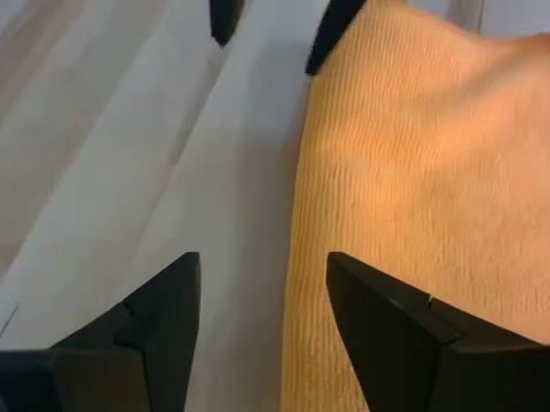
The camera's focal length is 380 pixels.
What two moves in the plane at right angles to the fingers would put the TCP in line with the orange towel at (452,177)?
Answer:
right: 8.2 cm, up: 1.0 cm
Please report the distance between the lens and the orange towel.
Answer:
15.9 cm
